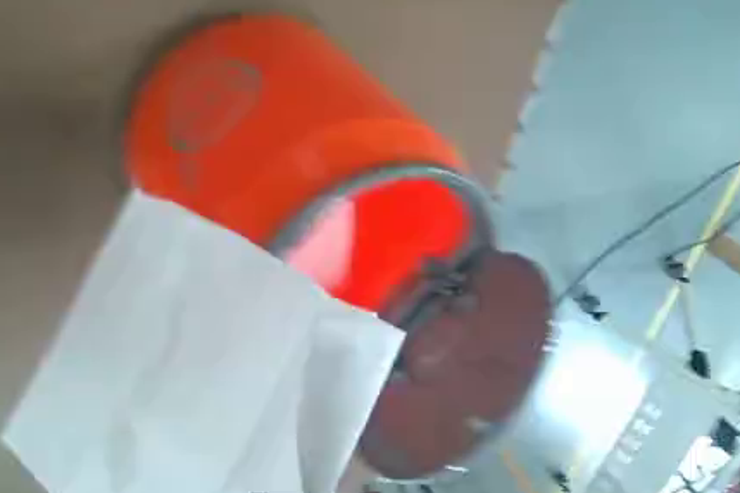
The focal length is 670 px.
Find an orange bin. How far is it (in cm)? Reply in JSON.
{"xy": [257, 126], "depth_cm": 34.7}
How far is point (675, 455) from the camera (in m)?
2.323
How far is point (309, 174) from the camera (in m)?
0.320
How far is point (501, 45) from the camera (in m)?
0.560
